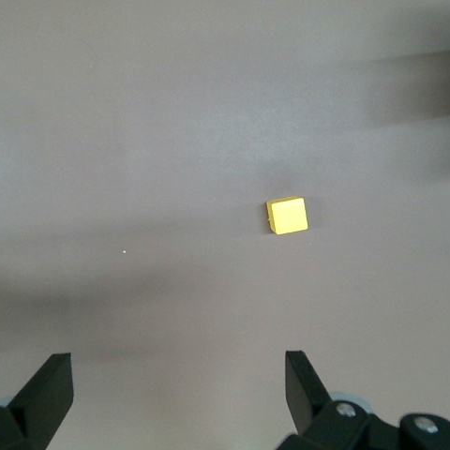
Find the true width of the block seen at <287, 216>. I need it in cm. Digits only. 5.7
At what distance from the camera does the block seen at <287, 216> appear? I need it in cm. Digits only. 54.5
